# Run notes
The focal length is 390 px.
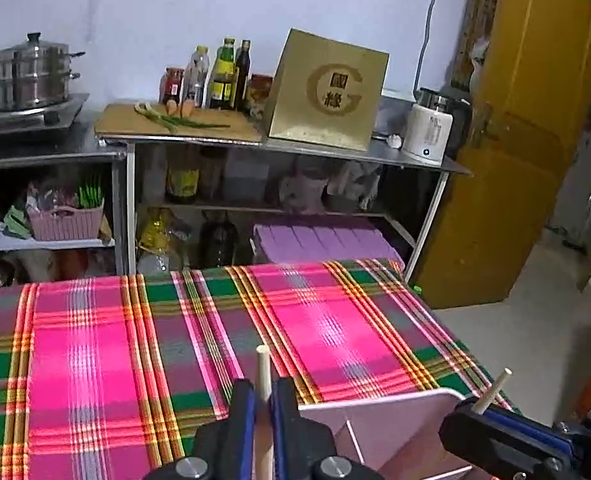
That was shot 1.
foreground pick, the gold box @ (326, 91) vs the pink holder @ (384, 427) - the pink holder
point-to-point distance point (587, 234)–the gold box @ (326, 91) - 368.5cm
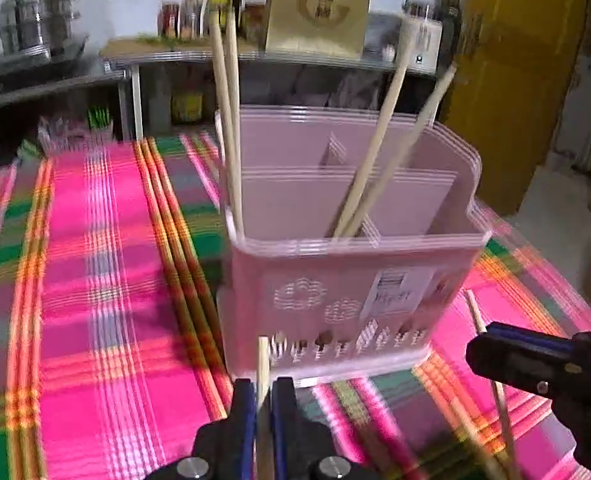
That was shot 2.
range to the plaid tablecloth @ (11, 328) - 23.1cm
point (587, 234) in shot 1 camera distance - 322.8cm
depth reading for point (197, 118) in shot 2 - 137.2cm
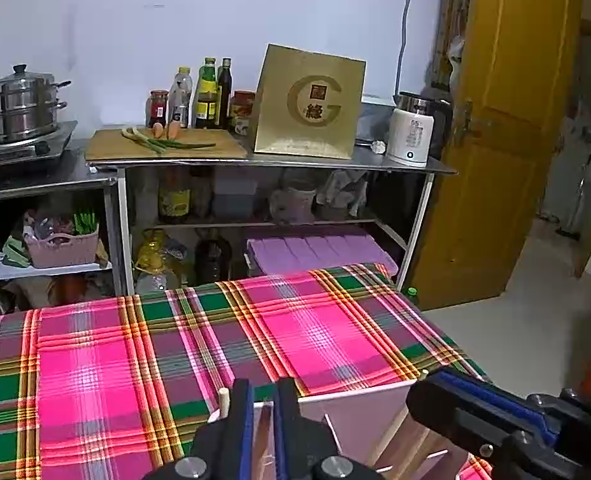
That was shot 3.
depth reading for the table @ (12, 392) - 30.5cm
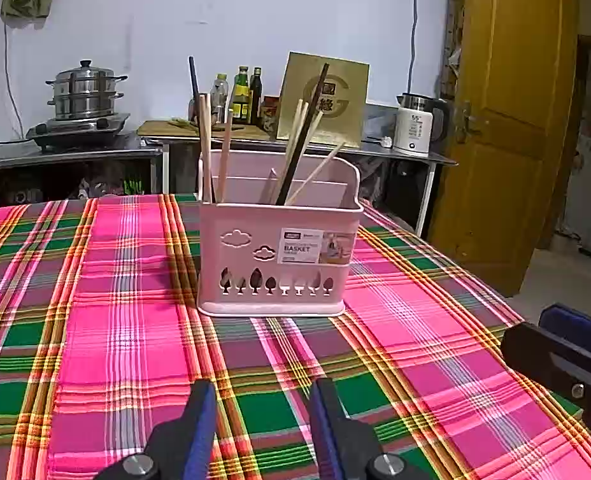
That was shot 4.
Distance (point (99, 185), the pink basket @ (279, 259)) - 109.8cm
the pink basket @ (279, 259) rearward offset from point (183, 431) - 26.7cm
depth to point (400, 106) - 143.1cm
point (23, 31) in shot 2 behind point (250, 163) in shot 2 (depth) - 58.6cm
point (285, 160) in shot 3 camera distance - 108.7cm
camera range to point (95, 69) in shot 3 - 115.8cm
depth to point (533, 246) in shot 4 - 198.2cm
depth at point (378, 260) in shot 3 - 148.8cm
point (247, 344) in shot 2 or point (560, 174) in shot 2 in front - point (247, 344) in shot 2
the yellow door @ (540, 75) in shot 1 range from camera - 126.9cm
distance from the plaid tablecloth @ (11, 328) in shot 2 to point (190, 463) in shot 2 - 24.7cm
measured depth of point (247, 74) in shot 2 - 137.4cm
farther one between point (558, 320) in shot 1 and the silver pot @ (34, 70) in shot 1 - point (558, 320) in shot 1
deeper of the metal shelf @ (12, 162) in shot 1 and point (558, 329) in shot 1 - point (558, 329) in shot 1
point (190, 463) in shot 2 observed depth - 7.3cm
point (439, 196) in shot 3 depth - 144.1cm
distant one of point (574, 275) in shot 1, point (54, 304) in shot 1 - point (574, 275) in shot 1
